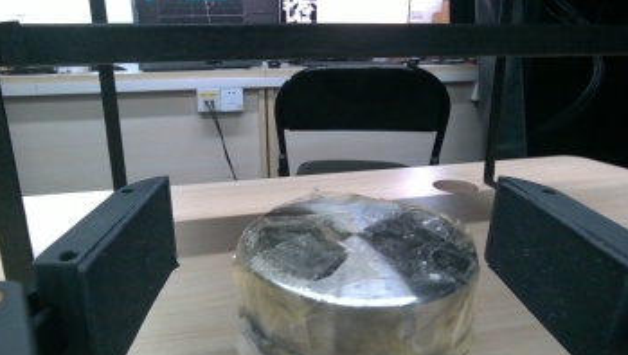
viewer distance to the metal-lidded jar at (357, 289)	2.8 in.
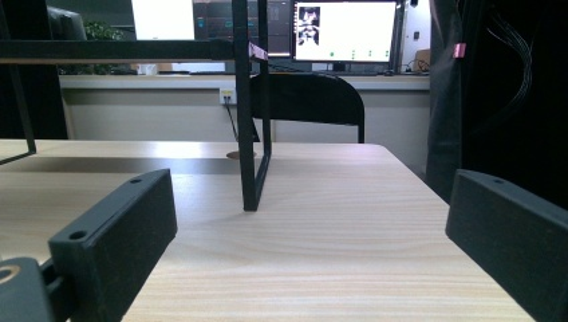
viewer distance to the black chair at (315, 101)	38.3 in.
